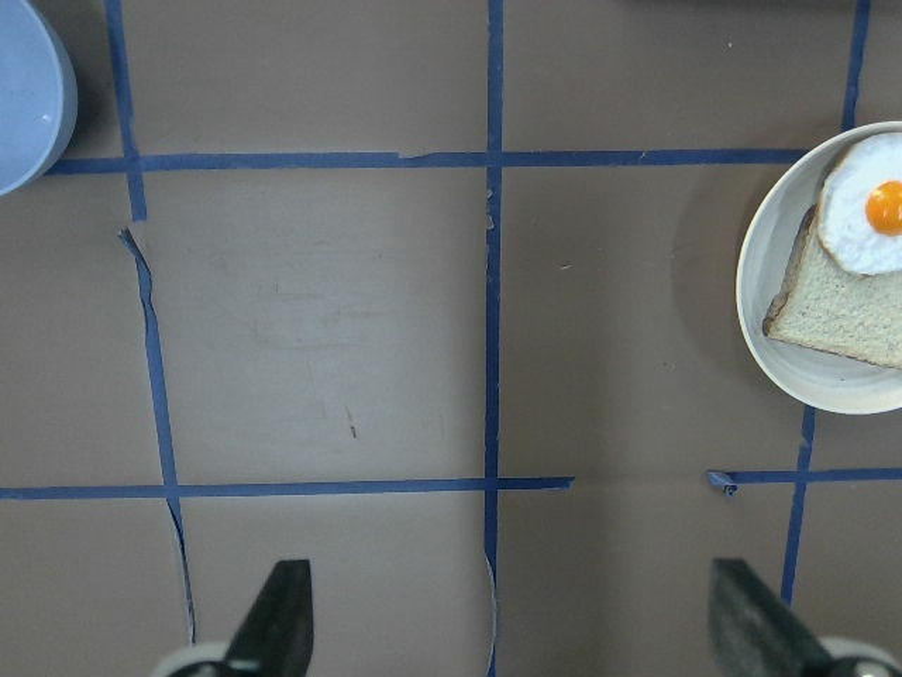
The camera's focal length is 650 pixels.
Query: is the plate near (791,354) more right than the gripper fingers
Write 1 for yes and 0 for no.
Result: 1
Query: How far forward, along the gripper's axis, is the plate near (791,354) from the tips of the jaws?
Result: 31.3cm
